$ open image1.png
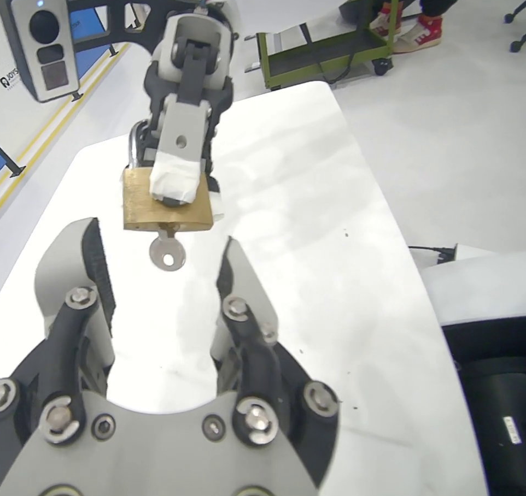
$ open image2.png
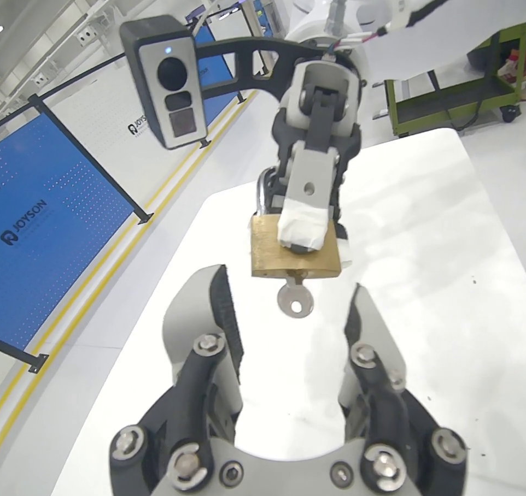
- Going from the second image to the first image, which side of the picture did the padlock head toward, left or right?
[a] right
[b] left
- b
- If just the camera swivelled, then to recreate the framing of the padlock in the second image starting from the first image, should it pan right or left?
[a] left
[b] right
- a
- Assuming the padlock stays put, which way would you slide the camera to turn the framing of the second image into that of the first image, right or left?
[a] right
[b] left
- a
